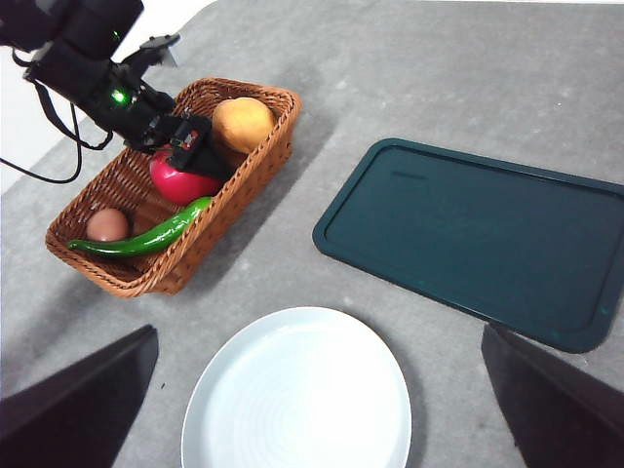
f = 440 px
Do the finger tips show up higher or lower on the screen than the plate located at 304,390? Higher
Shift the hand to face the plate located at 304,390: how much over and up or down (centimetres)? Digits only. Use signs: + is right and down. [-1.3, 17.9]
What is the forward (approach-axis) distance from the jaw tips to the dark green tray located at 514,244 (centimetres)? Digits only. 24.6
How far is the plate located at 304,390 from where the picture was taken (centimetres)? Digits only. 36.1
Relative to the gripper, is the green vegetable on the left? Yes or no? Yes
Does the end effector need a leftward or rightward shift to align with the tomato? left
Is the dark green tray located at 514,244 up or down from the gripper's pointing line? down
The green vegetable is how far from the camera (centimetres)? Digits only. 47.0
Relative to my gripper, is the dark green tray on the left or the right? right
